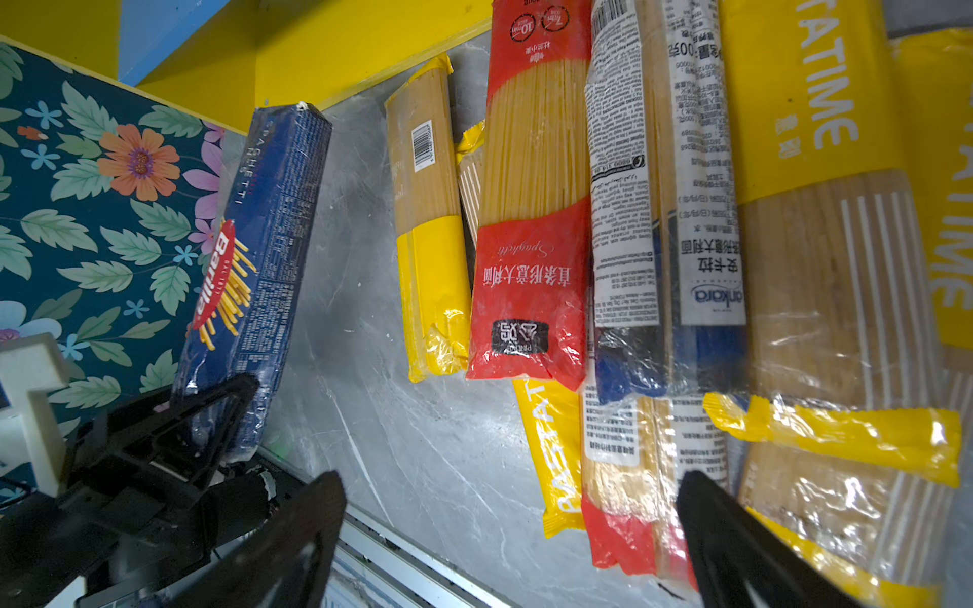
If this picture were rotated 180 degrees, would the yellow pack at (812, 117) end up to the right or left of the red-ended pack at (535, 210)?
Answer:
left
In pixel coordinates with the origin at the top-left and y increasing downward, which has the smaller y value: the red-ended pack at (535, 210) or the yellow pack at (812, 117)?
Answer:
the yellow pack
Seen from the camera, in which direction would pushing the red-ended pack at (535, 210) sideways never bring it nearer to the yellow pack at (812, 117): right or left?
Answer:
left
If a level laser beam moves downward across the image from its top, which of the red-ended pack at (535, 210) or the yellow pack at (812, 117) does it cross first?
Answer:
the yellow pack
